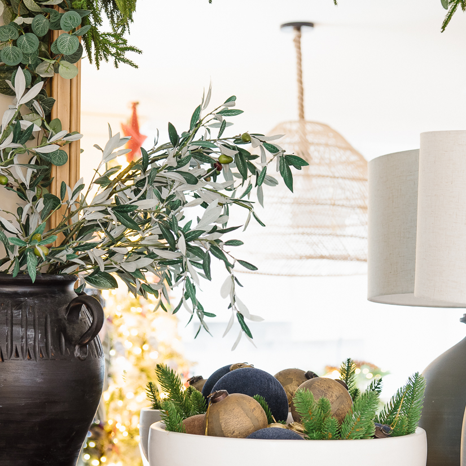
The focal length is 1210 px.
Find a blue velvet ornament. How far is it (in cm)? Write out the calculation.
Position in the image: (258, 388)
Edge pixels: (208, 380), (289, 407)
Size in the image = √((289 − 208)² + (407 − 380)²) = 85 px
Actual size ≈ 11.5 cm
Distance from the camera = focal length × actual size ÷ size in the image = 1210 × 11.5 ÷ 85 = 163.7 cm
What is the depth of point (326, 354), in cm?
177.1
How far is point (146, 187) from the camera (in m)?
1.577
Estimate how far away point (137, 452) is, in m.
1.775
